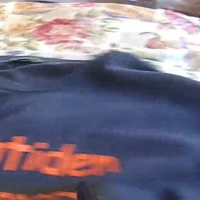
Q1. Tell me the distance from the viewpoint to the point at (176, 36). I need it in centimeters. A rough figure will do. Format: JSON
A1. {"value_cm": 101}

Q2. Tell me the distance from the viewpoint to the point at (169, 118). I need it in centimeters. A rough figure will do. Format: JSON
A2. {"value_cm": 22}

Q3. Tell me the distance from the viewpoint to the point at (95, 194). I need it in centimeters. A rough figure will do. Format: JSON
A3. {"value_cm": 9}

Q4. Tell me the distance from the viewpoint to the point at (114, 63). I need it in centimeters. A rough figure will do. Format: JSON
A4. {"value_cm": 26}

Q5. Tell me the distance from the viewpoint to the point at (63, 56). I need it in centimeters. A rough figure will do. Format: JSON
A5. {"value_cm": 83}

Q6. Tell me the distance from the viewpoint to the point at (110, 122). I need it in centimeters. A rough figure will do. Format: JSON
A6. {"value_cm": 21}

